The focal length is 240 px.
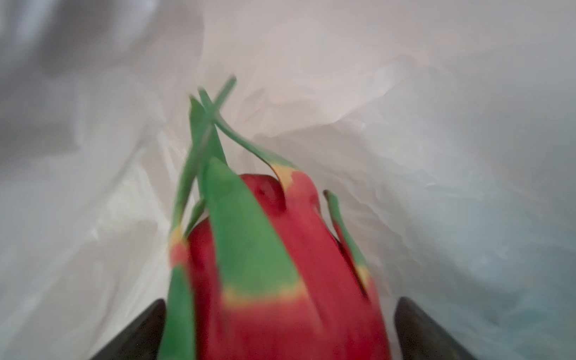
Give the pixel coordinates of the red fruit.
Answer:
(279,277)

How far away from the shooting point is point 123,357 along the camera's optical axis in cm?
6.9

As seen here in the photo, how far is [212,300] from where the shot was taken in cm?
8.0

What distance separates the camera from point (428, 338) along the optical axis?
77mm

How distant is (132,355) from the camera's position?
7.3 cm

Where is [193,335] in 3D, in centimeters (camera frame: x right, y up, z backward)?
(-3.1, -4.8, -7.8)

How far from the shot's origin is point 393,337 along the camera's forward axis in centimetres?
16.3

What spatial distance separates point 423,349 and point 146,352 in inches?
3.66

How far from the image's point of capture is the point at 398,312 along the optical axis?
0.10m

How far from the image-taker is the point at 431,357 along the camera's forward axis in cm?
7.7

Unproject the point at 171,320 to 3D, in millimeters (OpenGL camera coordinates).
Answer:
(-40, -45, -81)

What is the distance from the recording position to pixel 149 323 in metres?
0.08
